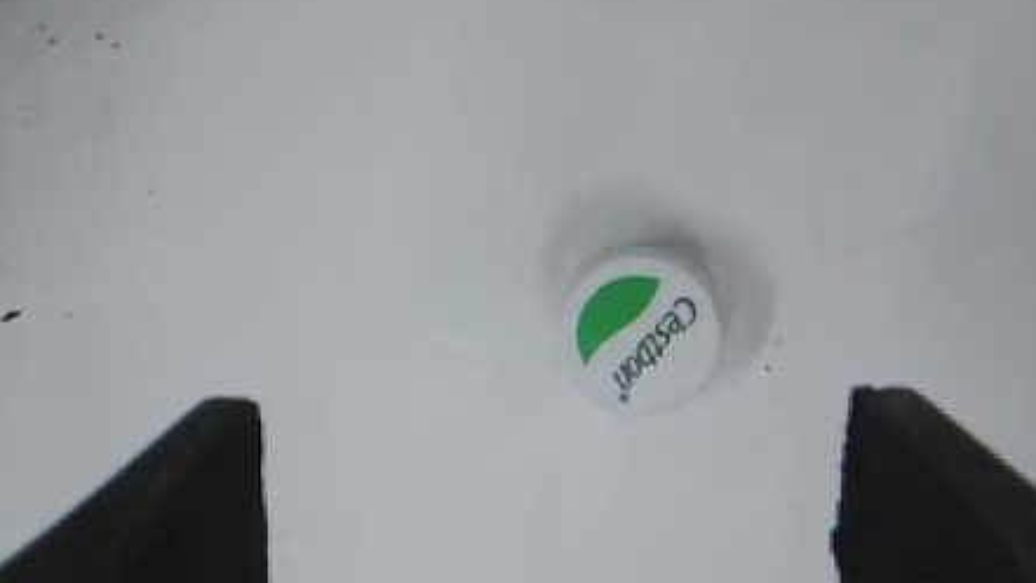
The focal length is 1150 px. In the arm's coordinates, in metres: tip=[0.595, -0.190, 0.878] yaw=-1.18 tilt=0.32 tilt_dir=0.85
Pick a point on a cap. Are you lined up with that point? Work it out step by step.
Cap: pixel (640, 334)
Spot straight below the gripper: (615, 315)
Offset right in the image ≈ 0.005 m
Offset up in the image ≈ -0.004 m
Image right, in the arm's axes = (cos(yaw), sin(yaw)) = (cos(-1.18), sin(-1.18)) = (0.381, -0.925)
Image up, in the arm's axes = (-sin(yaw), cos(yaw)) = (0.925, 0.381)
Move = offset right × image right + offset up × image up = 0.005 × (0.381, -0.925) + (-0.004) × (0.925, 0.381) = (-0.002, -0.006) m
Target = tip + move = (0.595, -0.190) + (-0.002, -0.006) = (0.593, -0.196) m
Distance to move = √((-0.002)² + (-0.006)²) = 0.006 m
Lined up (within 0.02 m)? 0.006 < 0.02, so yes
